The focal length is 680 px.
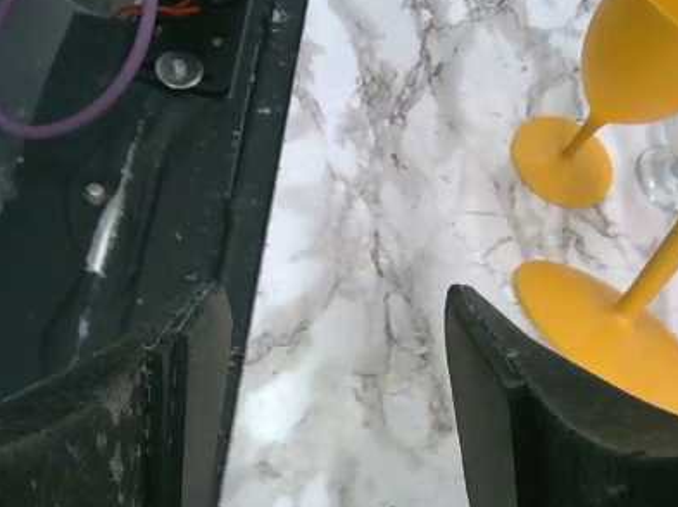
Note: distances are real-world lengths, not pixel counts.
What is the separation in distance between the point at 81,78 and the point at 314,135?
0.154m

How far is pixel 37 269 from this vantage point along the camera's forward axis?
1.233 feet

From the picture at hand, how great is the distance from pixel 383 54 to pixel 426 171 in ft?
0.333

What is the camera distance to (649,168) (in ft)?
1.562

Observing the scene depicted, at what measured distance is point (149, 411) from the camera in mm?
92

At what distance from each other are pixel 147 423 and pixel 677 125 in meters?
0.512

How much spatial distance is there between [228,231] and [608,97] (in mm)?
231

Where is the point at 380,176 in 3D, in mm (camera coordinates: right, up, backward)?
(27, 50, -440)

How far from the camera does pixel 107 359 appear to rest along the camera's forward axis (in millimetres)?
103

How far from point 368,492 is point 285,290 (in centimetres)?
11.9

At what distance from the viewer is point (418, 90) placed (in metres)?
0.475

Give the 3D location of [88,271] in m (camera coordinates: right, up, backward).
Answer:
(-0.139, -0.010, -0.381)

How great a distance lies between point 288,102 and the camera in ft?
1.497

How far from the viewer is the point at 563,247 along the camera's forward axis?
43.9cm

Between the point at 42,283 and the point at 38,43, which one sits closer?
the point at 42,283

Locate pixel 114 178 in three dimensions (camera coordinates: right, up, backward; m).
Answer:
(-0.134, 0.045, -0.406)

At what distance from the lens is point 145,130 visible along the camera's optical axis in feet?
1.391

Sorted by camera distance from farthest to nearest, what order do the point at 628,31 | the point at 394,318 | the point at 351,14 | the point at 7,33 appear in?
the point at 351,14 > the point at 7,33 > the point at 394,318 > the point at 628,31

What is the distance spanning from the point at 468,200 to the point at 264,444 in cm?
20.0

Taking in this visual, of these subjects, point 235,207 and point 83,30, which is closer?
point 235,207

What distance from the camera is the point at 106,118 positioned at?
0.421m

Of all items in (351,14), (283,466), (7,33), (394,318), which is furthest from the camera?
(351,14)

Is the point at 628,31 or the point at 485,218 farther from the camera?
the point at 485,218
